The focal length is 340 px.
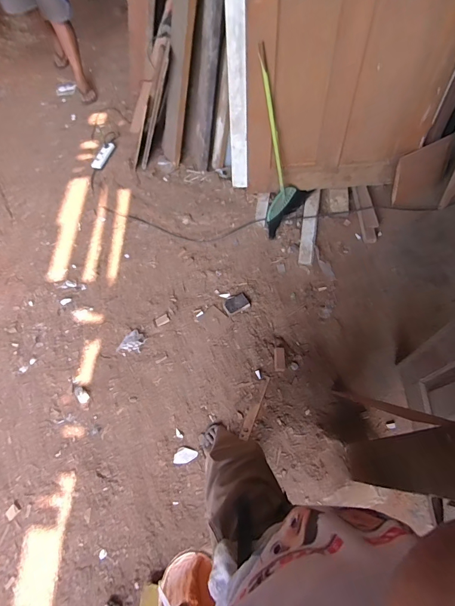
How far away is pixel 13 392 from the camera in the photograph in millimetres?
1464

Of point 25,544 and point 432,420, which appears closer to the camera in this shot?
point 432,420

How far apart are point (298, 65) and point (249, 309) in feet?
3.352

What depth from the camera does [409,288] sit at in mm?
1605

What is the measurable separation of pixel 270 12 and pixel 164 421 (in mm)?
1588

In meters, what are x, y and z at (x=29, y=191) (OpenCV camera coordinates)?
(-1.158, -0.655, 1.980)

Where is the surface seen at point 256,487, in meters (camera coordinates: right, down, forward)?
(0.055, 0.348, 0.637)

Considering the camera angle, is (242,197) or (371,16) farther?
(242,197)

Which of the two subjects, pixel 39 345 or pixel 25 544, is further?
pixel 39 345

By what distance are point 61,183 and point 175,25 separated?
106.5 centimetres

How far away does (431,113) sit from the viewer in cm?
151.9

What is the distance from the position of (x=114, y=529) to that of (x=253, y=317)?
0.968 m

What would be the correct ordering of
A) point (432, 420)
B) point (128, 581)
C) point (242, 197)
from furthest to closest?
point (242, 197) → point (128, 581) → point (432, 420)

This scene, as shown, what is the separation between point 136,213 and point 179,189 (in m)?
0.275

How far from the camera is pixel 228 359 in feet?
4.702

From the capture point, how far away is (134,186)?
6.300 feet

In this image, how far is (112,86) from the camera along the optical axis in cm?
239.9

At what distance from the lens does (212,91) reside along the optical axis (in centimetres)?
158.9

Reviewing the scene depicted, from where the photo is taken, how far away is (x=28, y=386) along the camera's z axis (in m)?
1.473

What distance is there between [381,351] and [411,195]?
92.0 centimetres

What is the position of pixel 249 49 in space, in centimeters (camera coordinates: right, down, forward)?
(8.8, -99.4, 132.3)

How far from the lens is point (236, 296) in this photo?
1.542m

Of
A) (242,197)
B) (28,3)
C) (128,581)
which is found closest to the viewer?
(128,581)
